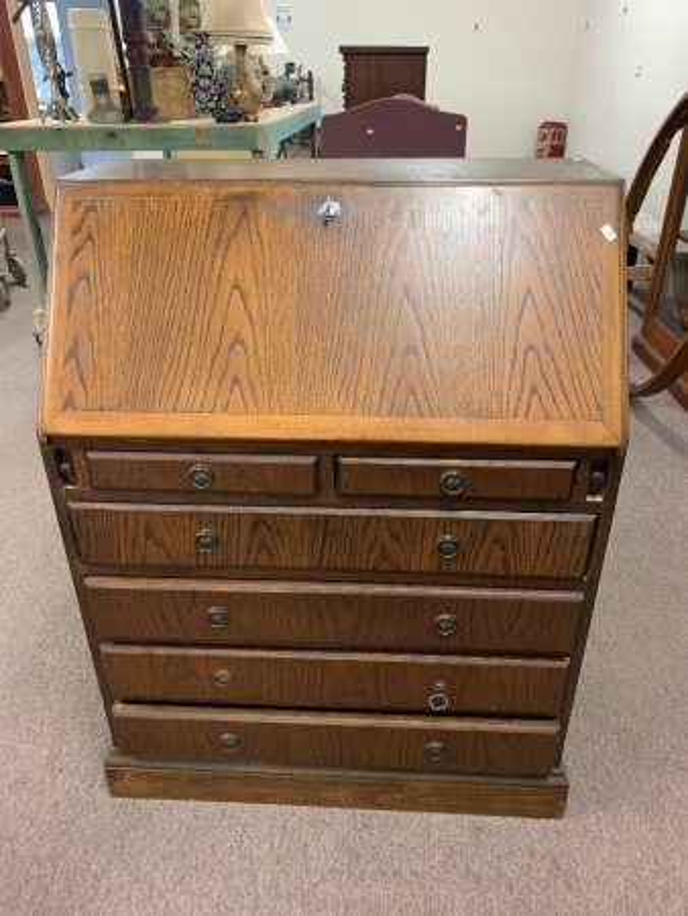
Measured end to end, the wood grain panel near (x=334, y=306) is approximately 0.77 metres.
Based on the photo, the length of the skirting board is estimated at 0.78 metres.
The physical length of the drawer front near (x=334, y=540) comes to roughly 0.74 metres.
Relative to the camera, the wood grain panel near (x=334, y=306) sits at a depth of 1.44 metres.
